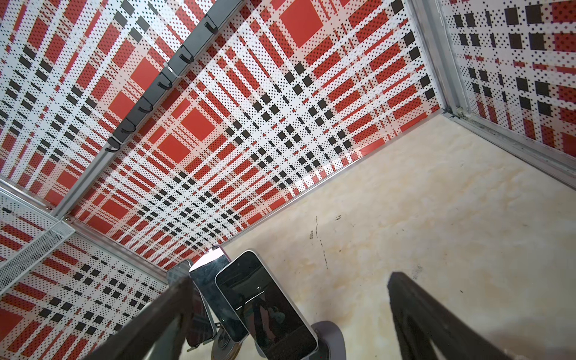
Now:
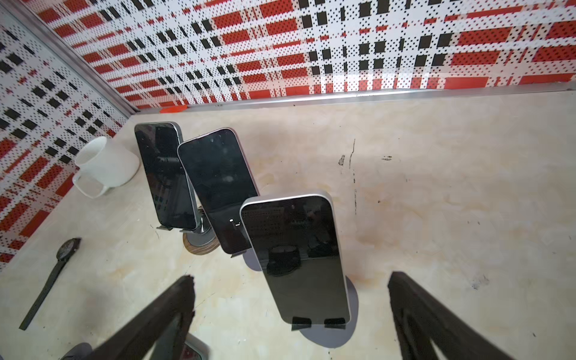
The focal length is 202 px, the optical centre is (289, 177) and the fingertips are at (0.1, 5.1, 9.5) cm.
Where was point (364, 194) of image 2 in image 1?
[329, 251]
